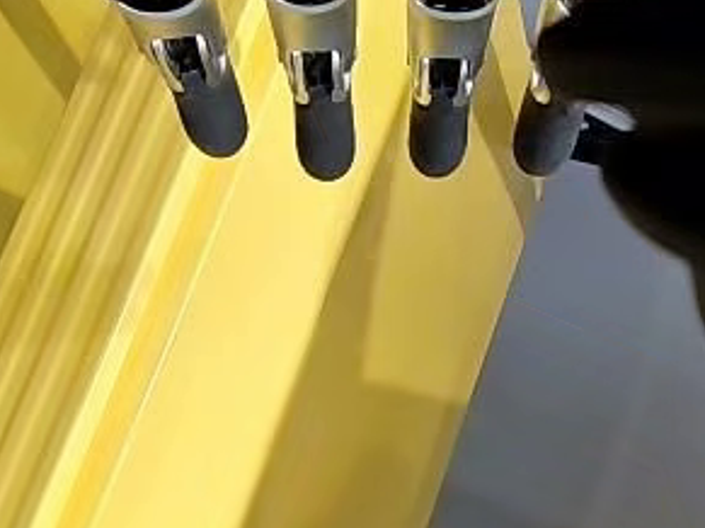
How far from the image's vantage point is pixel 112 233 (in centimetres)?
20.0

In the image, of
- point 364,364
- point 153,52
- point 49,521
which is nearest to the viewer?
point 153,52

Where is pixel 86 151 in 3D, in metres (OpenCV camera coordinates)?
(-0.072, -0.030, 0.210)

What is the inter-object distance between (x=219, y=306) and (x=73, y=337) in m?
0.05

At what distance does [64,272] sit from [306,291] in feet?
0.35

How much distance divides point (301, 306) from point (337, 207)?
1.67 inches

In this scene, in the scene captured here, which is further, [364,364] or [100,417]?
[364,364]

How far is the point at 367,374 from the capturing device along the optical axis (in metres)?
0.38

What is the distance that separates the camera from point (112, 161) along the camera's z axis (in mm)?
207

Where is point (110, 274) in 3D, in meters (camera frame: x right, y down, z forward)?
(-0.062, 0.003, 0.197)

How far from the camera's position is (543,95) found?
0.490 feet

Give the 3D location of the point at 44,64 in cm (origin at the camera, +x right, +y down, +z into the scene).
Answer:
(-25.4, -16.4, 64.4)

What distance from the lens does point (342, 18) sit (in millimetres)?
139

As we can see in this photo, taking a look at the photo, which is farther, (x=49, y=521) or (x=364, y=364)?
(x=364, y=364)

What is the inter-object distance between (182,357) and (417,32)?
0.374ft

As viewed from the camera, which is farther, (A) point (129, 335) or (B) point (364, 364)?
(B) point (364, 364)

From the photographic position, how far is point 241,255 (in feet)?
0.76

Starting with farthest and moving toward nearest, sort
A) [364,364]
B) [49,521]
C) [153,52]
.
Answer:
1. [364,364]
2. [49,521]
3. [153,52]

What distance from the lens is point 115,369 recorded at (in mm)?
193

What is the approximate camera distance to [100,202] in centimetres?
20.4

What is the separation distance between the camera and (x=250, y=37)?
0.22 meters

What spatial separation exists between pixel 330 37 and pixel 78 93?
10.4cm

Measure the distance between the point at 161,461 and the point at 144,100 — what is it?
0.333 feet
